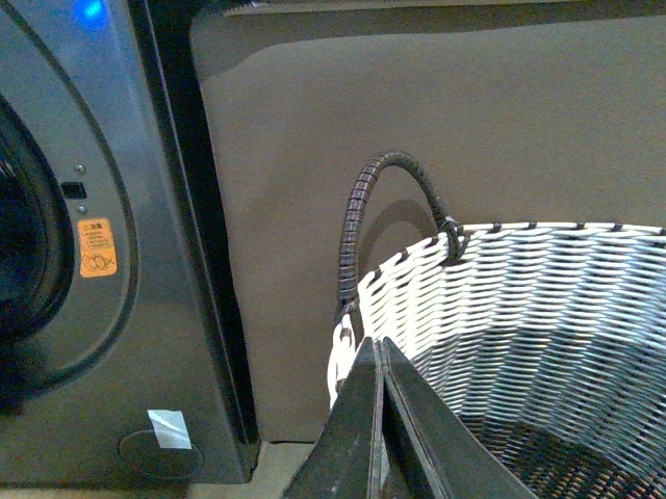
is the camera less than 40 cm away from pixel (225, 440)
No.

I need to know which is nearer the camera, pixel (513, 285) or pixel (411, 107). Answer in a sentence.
Of the two, pixel (513, 285) and pixel (411, 107), the one nearest the camera is pixel (411, 107).

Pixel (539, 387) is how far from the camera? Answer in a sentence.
Pixel (539, 387) has a depth from the camera of 45.2 cm.

